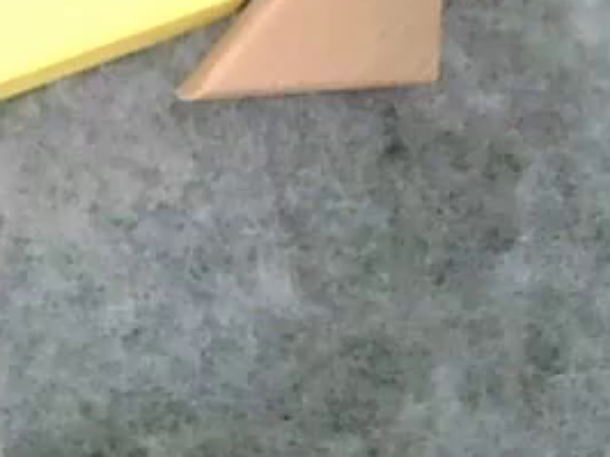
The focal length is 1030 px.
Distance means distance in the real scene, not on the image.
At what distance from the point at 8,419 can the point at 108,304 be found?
0.02m

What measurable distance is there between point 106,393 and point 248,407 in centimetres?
1.9

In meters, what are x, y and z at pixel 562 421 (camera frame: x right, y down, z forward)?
(0.036, 0.027, 0.151)

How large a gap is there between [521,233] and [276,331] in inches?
1.54

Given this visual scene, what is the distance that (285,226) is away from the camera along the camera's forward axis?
0.465ft

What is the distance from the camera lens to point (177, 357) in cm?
13.3

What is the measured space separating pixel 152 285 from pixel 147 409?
0.02m

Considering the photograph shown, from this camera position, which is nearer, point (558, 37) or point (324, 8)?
point (324, 8)

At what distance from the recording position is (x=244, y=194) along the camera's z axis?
140mm

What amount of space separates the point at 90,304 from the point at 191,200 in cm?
1.9

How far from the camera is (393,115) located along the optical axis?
149 mm

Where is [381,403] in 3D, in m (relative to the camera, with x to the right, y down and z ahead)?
(0.011, 0.024, 0.142)

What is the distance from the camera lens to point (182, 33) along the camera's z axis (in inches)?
5.55

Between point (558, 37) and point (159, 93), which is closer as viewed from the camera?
point (159, 93)

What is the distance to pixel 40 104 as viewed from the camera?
0.13 metres

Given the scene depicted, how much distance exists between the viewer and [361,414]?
5.55 inches

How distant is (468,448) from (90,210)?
62mm

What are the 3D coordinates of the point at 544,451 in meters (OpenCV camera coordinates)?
(0.034, 0.032, 0.150)

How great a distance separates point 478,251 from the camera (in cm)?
15.1

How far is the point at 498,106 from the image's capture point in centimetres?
15.5
